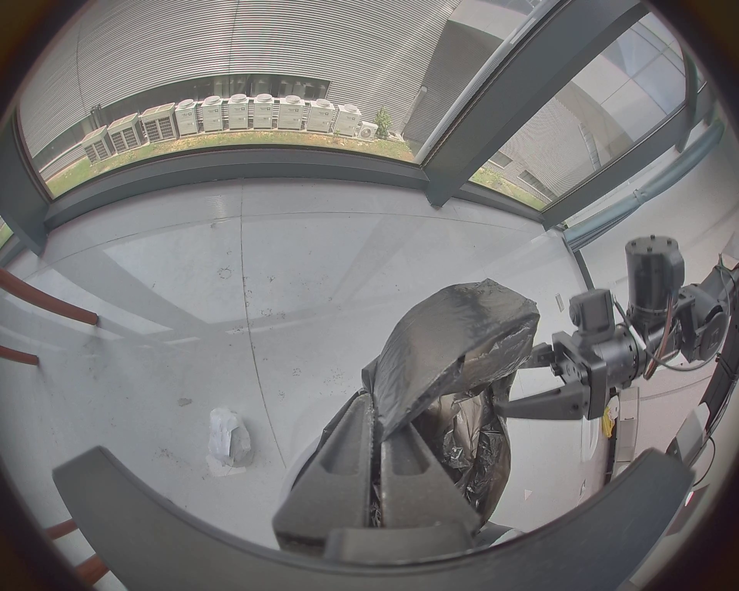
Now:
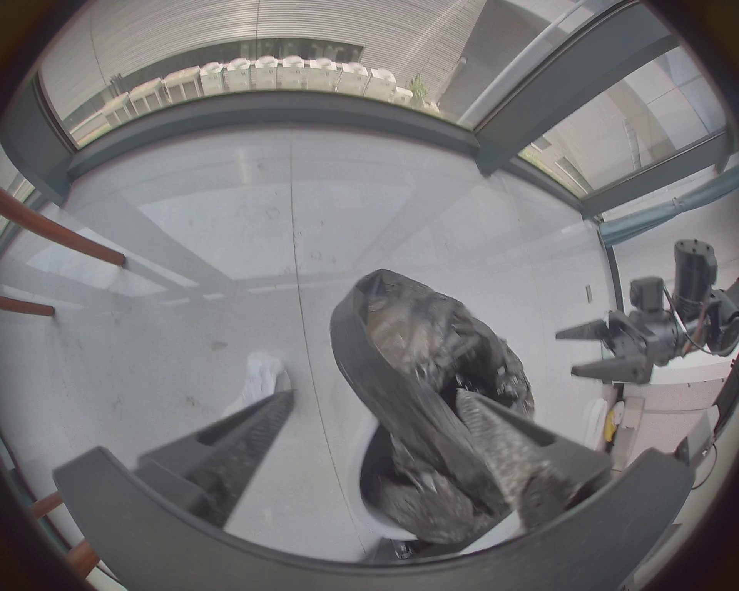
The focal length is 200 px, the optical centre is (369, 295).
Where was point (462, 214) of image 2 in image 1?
[413, 251]
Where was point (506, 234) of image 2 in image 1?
[462, 263]
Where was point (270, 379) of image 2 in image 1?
[226, 435]
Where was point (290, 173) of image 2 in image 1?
[241, 231]
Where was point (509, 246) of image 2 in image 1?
[466, 275]
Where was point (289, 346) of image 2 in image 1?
[248, 399]
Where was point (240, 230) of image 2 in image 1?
[197, 292]
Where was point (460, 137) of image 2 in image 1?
[408, 174]
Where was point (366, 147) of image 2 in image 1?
[314, 197]
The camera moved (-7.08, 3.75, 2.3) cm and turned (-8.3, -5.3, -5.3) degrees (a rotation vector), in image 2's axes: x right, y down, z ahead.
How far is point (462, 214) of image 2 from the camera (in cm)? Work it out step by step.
Match in image 1: (413, 251)
Lens distortion: too large to triangulate
Depth by eye ≈ 53.5 cm
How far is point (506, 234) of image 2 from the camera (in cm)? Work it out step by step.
Match in image 1: (462, 263)
Lens distortion: too large to triangulate
Depth by eye ≈ 59.8 cm
